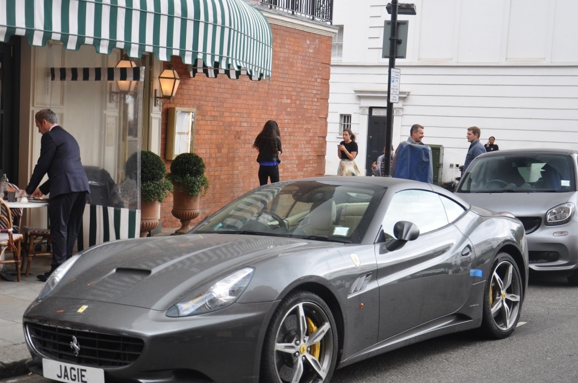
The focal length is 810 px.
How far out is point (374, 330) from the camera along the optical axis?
5.44m

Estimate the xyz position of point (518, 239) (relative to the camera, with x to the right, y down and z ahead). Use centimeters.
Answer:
(204, 43, 726)

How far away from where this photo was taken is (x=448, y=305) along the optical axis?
620 cm

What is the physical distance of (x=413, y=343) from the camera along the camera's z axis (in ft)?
19.5

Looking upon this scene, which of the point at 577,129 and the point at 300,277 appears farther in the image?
the point at 577,129

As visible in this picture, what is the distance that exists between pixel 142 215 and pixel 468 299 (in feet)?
19.0

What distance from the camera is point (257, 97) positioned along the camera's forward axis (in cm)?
1491

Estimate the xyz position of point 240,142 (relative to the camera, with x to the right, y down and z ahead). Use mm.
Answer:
(-880, -885, 14635)

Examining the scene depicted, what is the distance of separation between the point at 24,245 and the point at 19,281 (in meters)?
0.83

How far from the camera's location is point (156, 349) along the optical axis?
14.3ft

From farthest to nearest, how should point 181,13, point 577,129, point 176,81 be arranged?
1. point 577,129
2. point 176,81
3. point 181,13

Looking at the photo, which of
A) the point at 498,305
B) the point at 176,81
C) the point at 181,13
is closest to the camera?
the point at 498,305

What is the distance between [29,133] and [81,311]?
20.4 ft

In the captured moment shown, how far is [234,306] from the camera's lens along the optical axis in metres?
4.57

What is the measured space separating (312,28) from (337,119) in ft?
52.3

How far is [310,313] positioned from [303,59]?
38.2 feet

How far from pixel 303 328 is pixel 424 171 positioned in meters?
8.09

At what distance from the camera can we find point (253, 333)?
4567 millimetres

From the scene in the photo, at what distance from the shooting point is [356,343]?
5292 millimetres

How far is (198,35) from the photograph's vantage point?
949 cm

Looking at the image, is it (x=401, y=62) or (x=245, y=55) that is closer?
(x=245, y=55)

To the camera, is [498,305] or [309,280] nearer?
[309,280]

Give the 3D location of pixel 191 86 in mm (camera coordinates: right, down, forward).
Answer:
(-1597, -1720, 13228)
